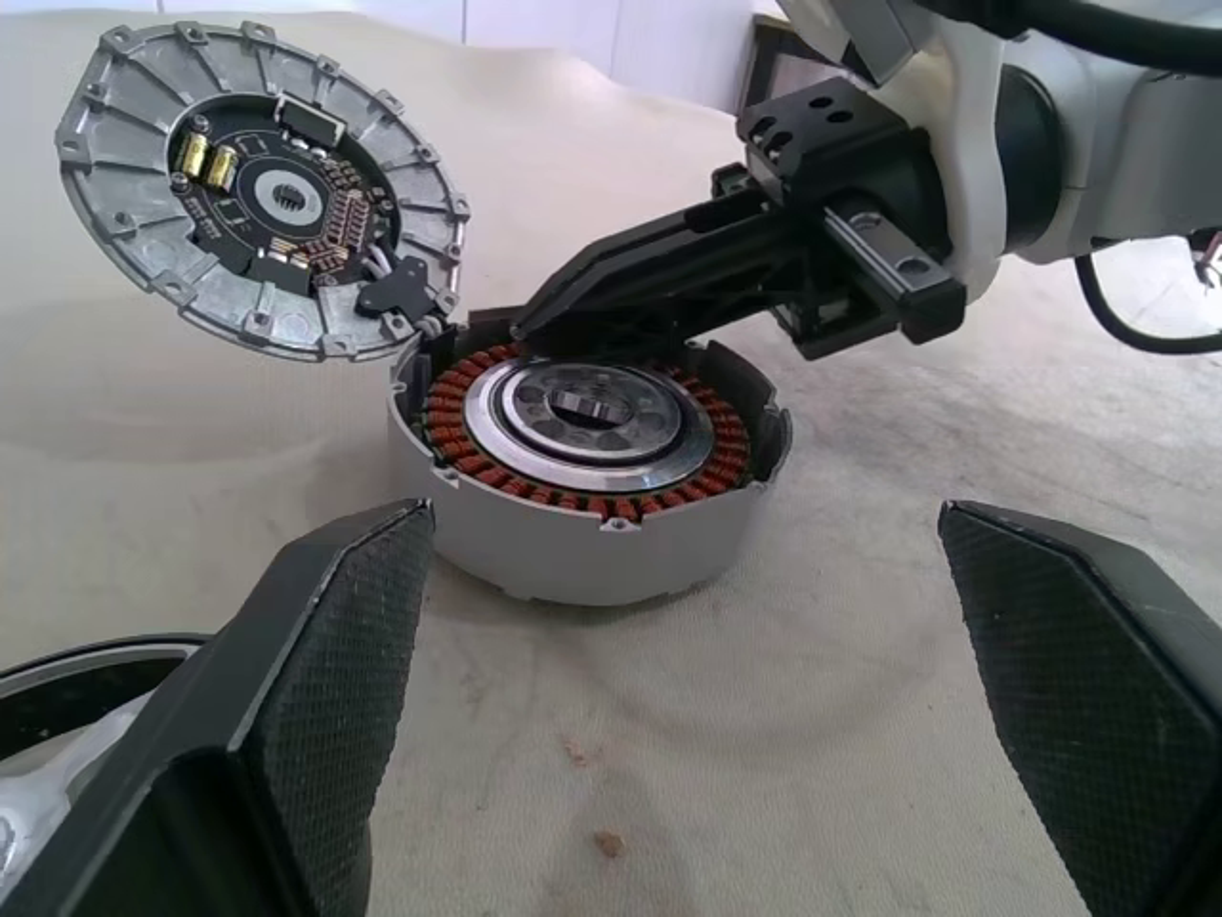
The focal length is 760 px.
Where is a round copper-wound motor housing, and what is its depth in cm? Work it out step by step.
Pixel: (617, 539)
Opposite edges: (392, 443), (769, 488)
Size in pixels = √((769 − 392)² + (488 − 443)²) = 380 px
True size ≈ 8.3 cm
Depth = focal length × true size ÷ size in pixels = 760 × 8.3 ÷ 380 = 16.6 cm
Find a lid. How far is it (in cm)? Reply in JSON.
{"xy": [264, 191], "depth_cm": 16.3}
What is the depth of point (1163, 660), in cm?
6.2
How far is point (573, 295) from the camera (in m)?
0.185
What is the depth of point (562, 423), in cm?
17.3
